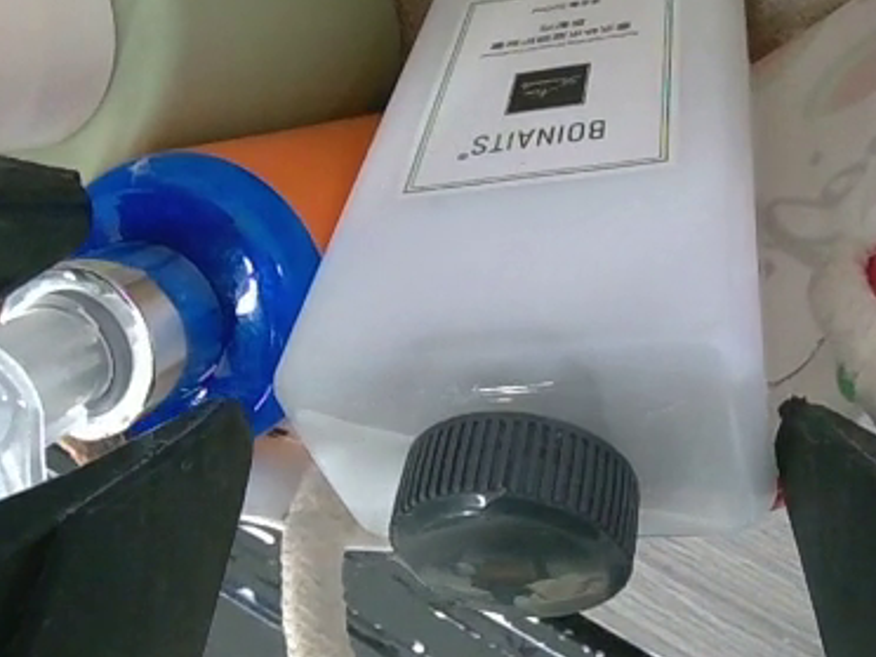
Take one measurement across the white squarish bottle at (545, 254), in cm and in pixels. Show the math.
Real size ≈ 6.9 cm
Endpoints: (320, 269), (755, 242)
Apparent size = sqrt((755 - 320)^2 + (269 - 242)^2) = 436 px
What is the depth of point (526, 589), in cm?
13.6
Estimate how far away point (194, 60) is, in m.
0.18
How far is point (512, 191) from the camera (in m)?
0.15
